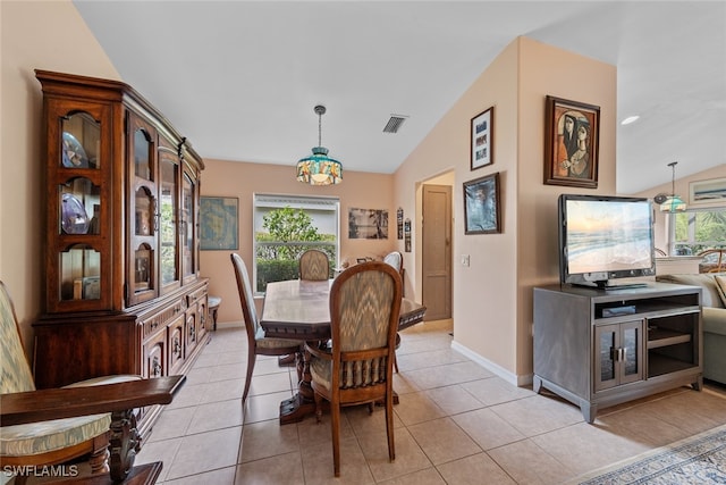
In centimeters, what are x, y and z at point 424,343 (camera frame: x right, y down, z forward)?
(78, 128, 342)

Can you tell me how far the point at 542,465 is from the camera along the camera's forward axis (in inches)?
60.2

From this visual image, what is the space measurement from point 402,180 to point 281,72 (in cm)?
255

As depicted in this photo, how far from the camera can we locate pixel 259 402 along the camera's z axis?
215 cm

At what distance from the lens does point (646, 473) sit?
1.46 meters

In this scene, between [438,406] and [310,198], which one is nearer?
[438,406]

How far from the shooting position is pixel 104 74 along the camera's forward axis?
216cm

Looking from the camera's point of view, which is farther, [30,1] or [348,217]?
[348,217]

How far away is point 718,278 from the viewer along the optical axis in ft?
8.65

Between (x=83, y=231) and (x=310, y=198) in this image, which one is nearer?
(x=83, y=231)

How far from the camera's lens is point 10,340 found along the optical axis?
1252 millimetres

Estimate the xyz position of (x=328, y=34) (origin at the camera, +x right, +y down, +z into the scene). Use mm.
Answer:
(-287, -1724, 2242)

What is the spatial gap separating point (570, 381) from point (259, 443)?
2230 millimetres

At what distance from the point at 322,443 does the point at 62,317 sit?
1.69 metres

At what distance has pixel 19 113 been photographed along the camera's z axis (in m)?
1.45

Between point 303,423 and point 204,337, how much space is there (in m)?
2.07

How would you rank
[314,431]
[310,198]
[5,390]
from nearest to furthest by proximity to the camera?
[5,390]
[314,431]
[310,198]

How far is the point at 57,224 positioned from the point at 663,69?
16.9ft

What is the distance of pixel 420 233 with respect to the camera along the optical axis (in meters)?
4.11

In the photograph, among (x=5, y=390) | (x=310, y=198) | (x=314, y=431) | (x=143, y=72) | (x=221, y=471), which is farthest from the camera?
(x=310, y=198)

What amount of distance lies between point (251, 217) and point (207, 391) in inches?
100

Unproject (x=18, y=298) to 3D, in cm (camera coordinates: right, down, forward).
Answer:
(-184, 30, 145)

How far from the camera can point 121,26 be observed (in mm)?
2012
